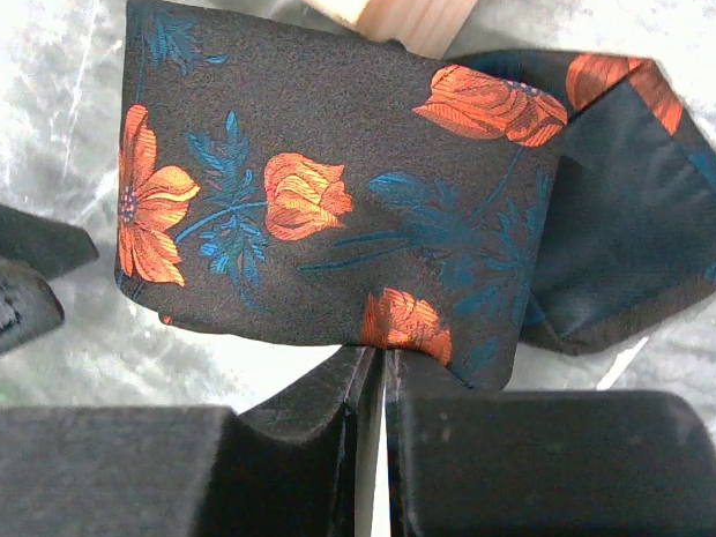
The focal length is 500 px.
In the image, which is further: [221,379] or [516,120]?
[221,379]

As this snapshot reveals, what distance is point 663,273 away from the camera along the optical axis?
0.116 metres

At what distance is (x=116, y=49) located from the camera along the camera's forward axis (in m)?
0.191

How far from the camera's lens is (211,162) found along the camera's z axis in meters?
0.109

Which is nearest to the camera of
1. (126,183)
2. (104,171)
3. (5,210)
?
(126,183)

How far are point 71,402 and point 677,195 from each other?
240 millimetres

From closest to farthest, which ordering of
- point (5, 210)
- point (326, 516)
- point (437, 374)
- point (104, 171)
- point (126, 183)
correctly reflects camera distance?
point (326, 516)
point (437, 374)
point (126, 183)
point (5, 210)
point (104, 171)

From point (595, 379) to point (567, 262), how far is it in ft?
0.111

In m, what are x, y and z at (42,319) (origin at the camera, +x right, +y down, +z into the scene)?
(-0.063, 0.010, 0.107)

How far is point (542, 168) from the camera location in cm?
10.0

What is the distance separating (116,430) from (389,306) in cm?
7.6

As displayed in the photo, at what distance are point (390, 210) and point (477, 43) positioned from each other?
6.6cm

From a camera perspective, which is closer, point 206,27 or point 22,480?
point 22,480

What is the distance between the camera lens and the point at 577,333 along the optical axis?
0.128 meters

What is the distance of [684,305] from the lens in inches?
4.61

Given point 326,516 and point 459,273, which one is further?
point 459,273

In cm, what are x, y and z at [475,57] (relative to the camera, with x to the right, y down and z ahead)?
(3.1, -5.6, 13.0)

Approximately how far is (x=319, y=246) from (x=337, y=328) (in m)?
0.018

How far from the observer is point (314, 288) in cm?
10.8

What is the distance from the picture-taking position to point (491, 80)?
0.315ft

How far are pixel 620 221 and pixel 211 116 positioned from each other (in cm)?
9.9

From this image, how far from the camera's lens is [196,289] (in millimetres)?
115

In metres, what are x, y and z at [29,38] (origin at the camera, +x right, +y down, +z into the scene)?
(-0.130, -0.092, 0.210)
